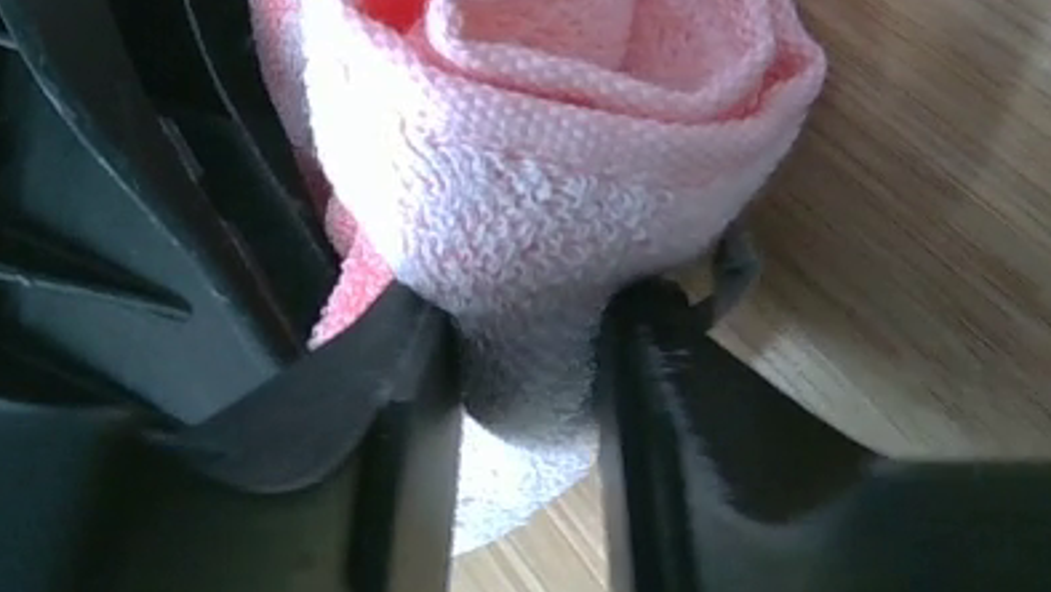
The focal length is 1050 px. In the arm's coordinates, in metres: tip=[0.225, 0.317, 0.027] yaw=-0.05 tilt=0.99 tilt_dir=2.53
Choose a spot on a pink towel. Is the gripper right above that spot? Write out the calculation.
Pink towel: pixel (537, 65)
Where the gripper would land: (621, 236)
Offset right in the picture ≈ 0.024 m (as if seen from straight overhead; perspective puts the point's pixel left of the landing spot)
Offset up in the picture ≈ 0.041 m
Picture right, in the arm's axes = (cos(yaw), sin(yaw)) = (cos(-0.05), sin(-0.05)) = (0.999, -0.050)
Picture up, in the arm's axes = (-sin(yaw), cos(yaw)) = (0.050, 0.999)
Move = offset right × picture right + offset up × picture up = 0.024 × (0.999, -0.050) + 0.041 × (0.050, 0.999) = (0.026, 0.040) m
Target = tip + move = (0.225, 0.317) + (0.026, 0.040) = (0.251, 0.357) m
Length of the move = √(0.026² + 0.040²) = 0.048 m
Lined up (within 0.02 m)? 0.048 ≥ 0.02, so no
